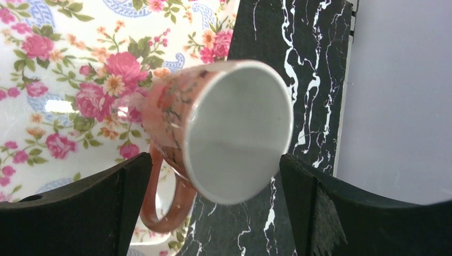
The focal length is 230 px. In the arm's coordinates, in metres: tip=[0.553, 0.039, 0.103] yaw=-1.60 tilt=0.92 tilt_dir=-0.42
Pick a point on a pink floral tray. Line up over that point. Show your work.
Pink floral tray: at (64, 64)
Where the gripper would land: (179, 145)
Error right in the image ~ -0.089 m
Error up in the image ~ 0.066 m
Image right, in the arm's axes = (cos(yaw), sin(yaw)) = (cos(-1.60), sin(-1.60)) = (-0.029, -1.000)
Image up, in the arm's axes = (-sin(yaw), cos(yaw)) = (1.000, -0.029)
Move = error right * image right + error up * image up = -0.089 * (-0.029, -1.000) + 0.066 * (1.000, -0.029) = (0.069, 0.087) m
Goal = tip + move = (0.553, 0.039) + (0.069, 0.087) = (0.622, 0.126) m
Distance to move = sqrt(0.069**2 + 0.087**2) = 0.111 m
Already lined up (within 0.02 m)? 0.111 >= 0.02, so no
